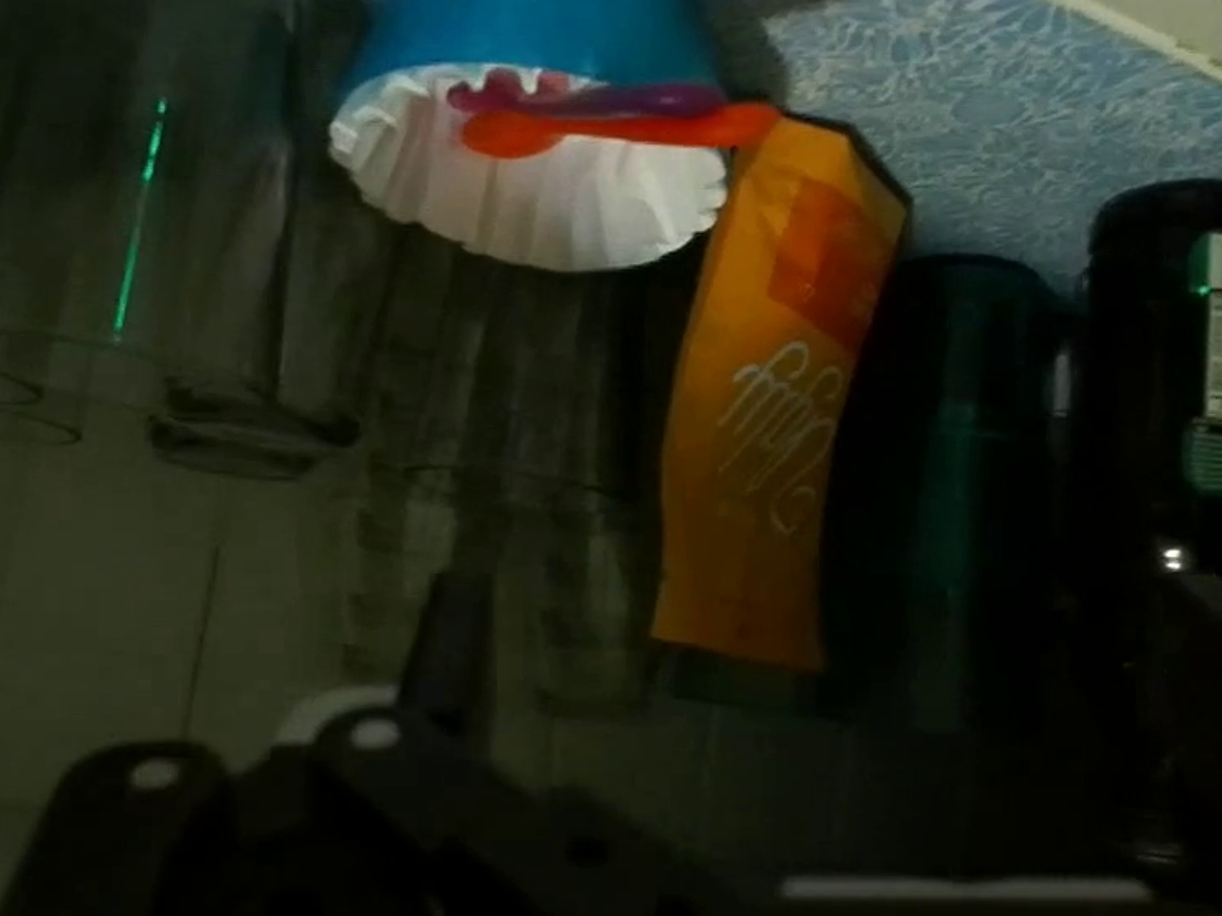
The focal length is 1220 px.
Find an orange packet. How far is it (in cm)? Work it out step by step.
Pixel: (810, 225)
Opposite edges: (723, 654), (822, 127)
Apparent size = √((822 - 723)² + (654 - 127)²) = 536 px
Real size ≈ 17.7 cm
Distance = focal length × real size / apparent size = 1220 × 17.7 / 536 = 40.3 cm
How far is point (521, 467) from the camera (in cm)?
43.2
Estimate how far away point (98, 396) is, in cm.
36.0
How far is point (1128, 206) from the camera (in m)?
0.429
